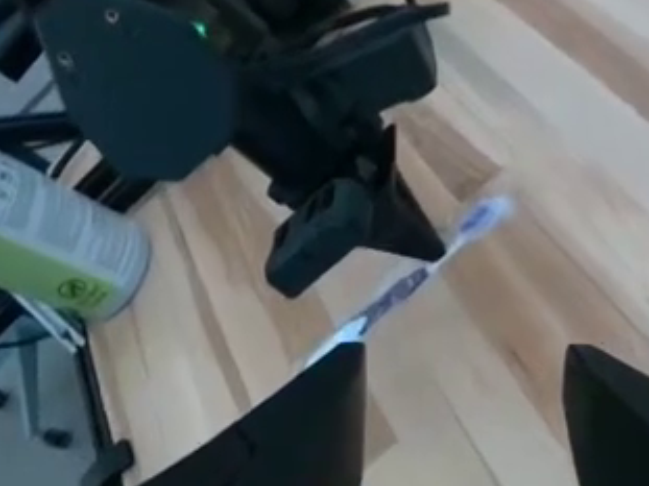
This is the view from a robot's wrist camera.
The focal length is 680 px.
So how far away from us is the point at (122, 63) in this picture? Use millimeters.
254 millimeters
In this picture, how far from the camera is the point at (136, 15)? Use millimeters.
247 millimeters
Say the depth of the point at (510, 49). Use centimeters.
52.7 centimeters
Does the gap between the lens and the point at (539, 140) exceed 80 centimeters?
no
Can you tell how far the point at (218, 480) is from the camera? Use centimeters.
6.5 centimeters
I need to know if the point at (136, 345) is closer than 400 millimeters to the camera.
no
